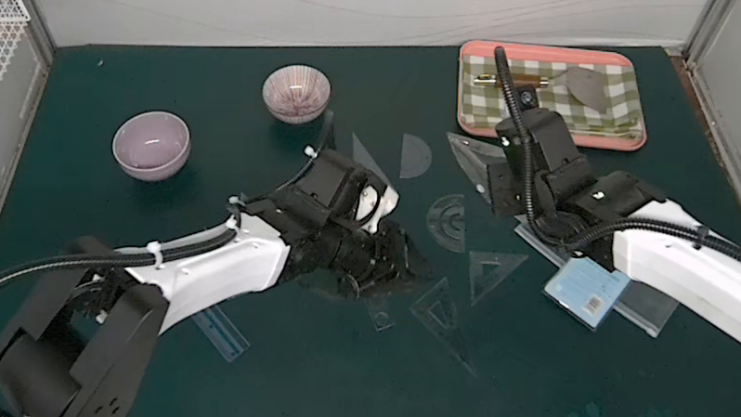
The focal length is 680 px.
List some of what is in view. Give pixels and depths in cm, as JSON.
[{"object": "purple striped bowl", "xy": [296, 94], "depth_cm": 115.5}, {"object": "plain lilac bowl", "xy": [149, 145], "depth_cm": 107.3}]
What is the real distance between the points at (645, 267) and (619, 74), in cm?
68.5
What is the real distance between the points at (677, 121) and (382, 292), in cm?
66.1
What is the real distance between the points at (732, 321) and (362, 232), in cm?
39.3
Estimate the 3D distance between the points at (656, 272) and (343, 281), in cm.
36.8
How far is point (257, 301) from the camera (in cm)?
93.8
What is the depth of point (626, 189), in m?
0.616
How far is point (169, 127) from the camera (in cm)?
105.4
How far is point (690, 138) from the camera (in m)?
1.129
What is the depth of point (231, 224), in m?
0.603
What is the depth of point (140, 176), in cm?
102.3
